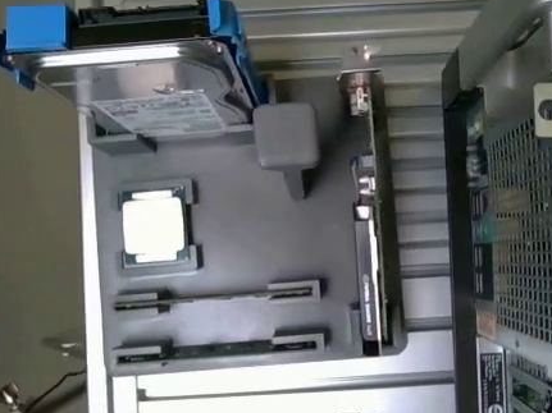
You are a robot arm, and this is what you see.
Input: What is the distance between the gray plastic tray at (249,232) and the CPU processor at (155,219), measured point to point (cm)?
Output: Just about 6.6 centimetres.
